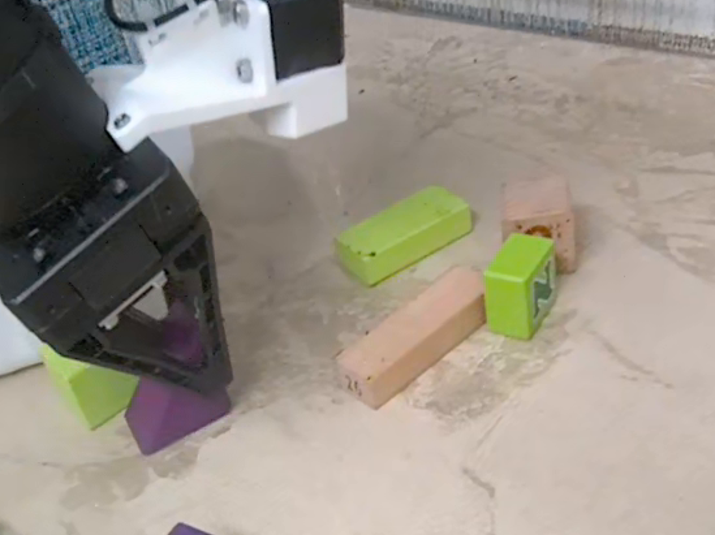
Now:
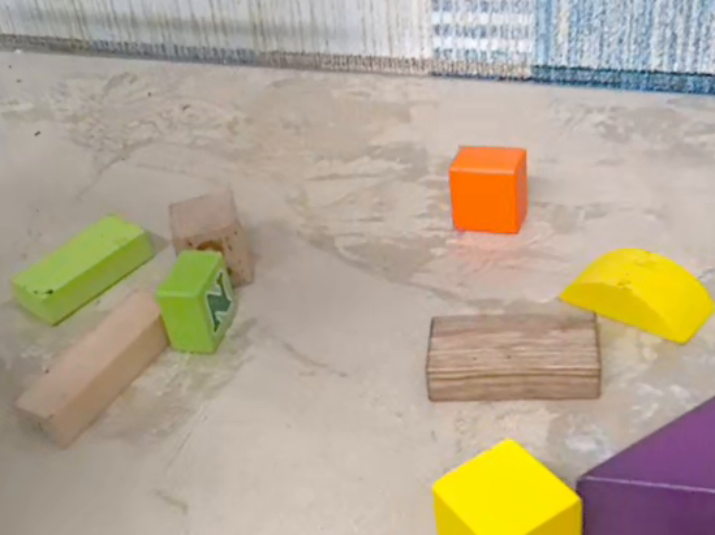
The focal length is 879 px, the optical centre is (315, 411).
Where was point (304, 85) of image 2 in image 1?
[641, 66]
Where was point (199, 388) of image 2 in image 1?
[512, 374]
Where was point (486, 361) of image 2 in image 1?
out of view
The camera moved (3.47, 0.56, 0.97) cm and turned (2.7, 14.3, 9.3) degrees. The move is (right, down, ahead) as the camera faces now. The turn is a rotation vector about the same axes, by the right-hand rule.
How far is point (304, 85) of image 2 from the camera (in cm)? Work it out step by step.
Match in image 1: (641, 66)
Lens distortion: small, but non-square pixels can throw off triangulation
Depth ≈ 54.1 cm
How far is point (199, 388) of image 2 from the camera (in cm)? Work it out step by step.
Match in image 1: (512, 374)
Lens distortion: small
Without the rotation = (512, 374) rotated by (-2.7, -14.3, -9.3) degrees = (285, 403)
Shift in x = 285 - 199 = 86 px
Pixels from centre = 285 - 315 = -30 px
Depth = (focal length × move right - pixels from centre × move ahead) / shift = (879 × 3.47 - (-30) × 0.97) / 86 = (3050.13 - (-29.1)) / 86 = 3079.23 / 86 = 35.8 cm
